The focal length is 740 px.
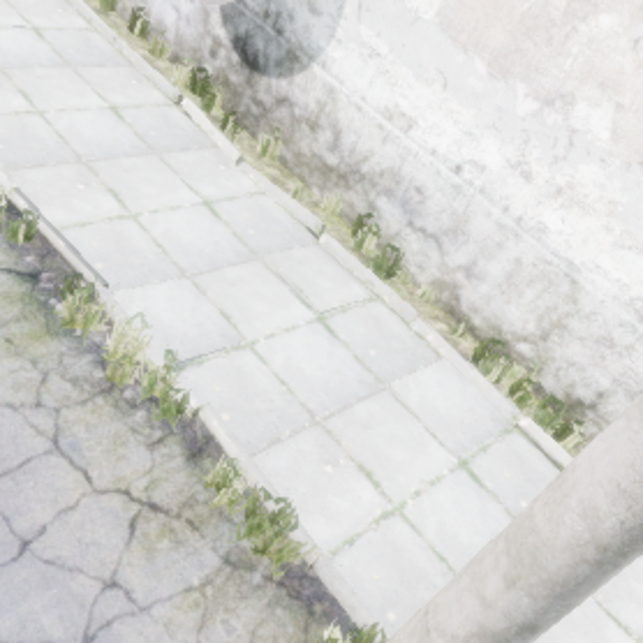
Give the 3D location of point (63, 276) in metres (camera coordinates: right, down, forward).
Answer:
(-2.36, -0.41, 6.57)

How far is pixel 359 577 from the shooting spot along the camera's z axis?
18.1 ft

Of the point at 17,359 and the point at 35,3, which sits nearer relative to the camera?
the point at 17,359

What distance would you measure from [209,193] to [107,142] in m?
1.34

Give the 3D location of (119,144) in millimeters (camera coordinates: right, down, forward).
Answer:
(-2403, -2082, 8550)

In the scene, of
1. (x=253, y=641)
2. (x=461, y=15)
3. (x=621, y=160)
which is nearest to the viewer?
(x=253, y=641)

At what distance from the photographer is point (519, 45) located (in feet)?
24.1

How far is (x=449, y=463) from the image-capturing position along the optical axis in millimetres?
6821

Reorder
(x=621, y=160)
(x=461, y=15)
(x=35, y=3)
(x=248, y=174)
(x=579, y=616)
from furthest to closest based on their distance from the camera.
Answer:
(x=35, y=3)
(x=248, y=174)
(x=461, y=15)
(x=621, y=160)
(x=579, y=616)

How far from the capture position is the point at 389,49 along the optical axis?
829cm

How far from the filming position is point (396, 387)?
7.28 meters

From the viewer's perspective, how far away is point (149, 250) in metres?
7.33

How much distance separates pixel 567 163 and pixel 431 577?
4107 mm

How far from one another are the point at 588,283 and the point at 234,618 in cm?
474

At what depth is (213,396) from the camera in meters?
6.24

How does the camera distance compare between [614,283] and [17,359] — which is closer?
[17,359]

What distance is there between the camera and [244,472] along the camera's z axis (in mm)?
5544

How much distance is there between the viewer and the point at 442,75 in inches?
313

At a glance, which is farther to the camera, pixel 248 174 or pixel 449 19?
pixel 248 174

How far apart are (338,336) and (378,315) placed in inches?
28.5

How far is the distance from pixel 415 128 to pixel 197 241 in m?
2.74

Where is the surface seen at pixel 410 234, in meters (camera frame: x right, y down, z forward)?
(1.00, -1.01, 8.71)

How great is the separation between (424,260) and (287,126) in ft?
8.47
